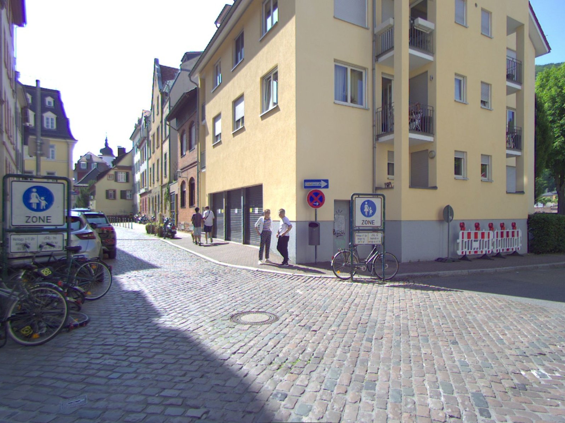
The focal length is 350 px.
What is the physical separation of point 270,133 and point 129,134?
55.1m

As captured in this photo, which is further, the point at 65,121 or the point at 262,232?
the point at 65,121

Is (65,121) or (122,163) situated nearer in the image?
(65,121)

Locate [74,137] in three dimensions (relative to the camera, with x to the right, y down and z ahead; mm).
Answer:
(-23381, -8045, 40701)

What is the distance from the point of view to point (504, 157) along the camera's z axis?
16.4 metres

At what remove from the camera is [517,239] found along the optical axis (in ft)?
48.0

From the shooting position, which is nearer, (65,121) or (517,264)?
(517,264)

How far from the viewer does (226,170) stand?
16.7 meters

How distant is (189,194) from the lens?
24.2 meters

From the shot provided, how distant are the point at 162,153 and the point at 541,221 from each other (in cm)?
3048

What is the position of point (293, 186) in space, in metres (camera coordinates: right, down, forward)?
(0.35, -0.76, 10.91)

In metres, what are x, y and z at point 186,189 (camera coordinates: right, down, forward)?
(-6.49, -1.43, 24.16)

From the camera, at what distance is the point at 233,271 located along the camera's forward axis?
932 centimetres

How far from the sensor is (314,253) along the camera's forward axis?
1125cm

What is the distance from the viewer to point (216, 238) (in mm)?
17482

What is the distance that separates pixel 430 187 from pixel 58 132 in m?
41.9

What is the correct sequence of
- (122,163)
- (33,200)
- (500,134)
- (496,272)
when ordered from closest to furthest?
(33,200) → (496,272) → (500,134) → (122,163)

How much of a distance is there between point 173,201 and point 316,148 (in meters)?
20.0

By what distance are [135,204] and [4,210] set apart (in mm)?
55561

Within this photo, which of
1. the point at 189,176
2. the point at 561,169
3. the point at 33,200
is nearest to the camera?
the point at 33,200

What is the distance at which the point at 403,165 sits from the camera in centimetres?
1137

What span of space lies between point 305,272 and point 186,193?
16.7 meters

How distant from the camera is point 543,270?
395 inches
